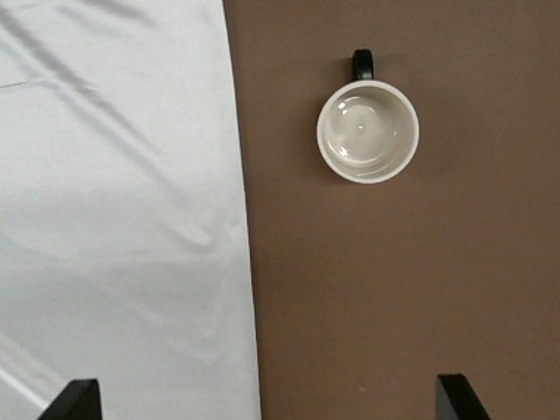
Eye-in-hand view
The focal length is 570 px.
Between the spot at (80, 31) and the white cloth at pixel (25, 190), what's the distance? Measure in cm.
Answer: 17.5
How far from the camera would you say the spot at (175, 287) is? Measure in cm.
Answer: 60.1
Point to the white mug, then give the depth in cm.
Answer: (366, 131), 54.3 cm
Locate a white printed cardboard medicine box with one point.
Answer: Not found
How long would a straight line from the spot at (287, 201) to the spot at (15, 403) be? Measure in cm.
Answer: 35.3
